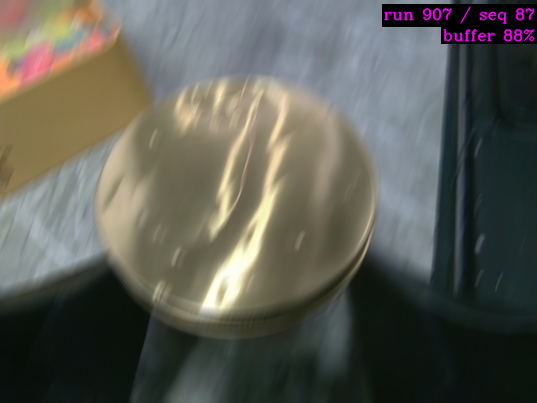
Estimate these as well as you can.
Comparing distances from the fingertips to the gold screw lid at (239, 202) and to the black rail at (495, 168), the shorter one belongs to the gold screw lid.
